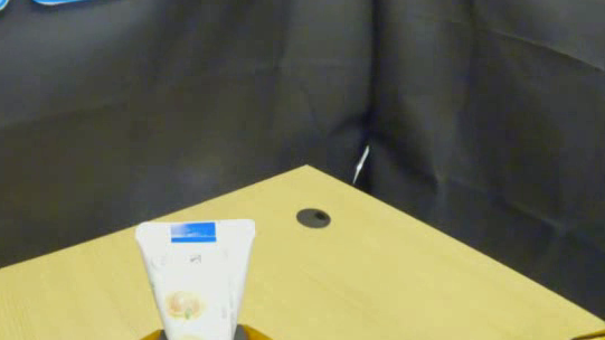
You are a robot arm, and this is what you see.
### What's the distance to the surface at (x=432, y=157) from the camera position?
84.8 centimetres

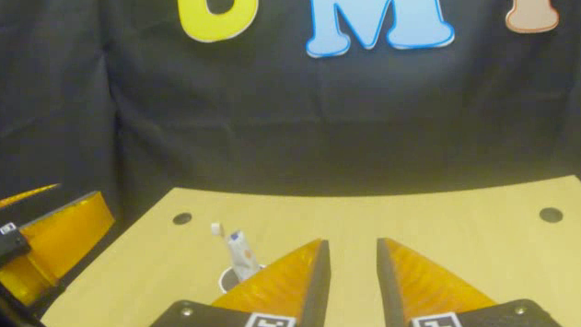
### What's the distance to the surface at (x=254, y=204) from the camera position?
76.1 centimetres

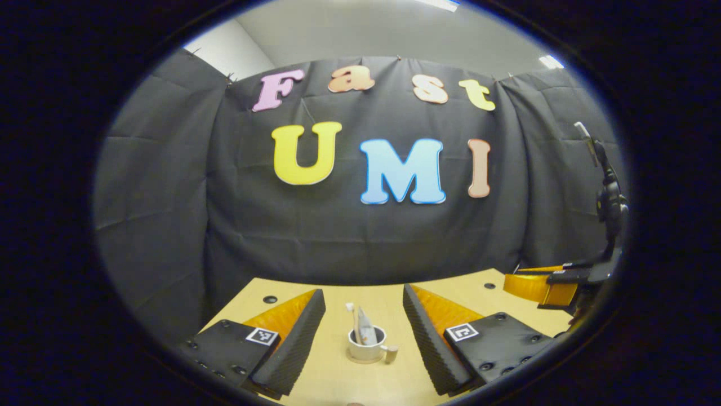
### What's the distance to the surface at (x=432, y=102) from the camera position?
75.6 centimetres

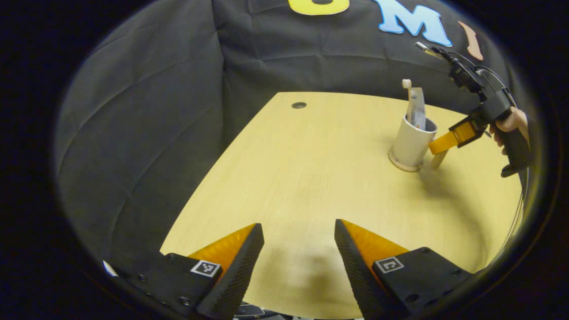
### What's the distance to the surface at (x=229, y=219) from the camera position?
27.3 centimetres

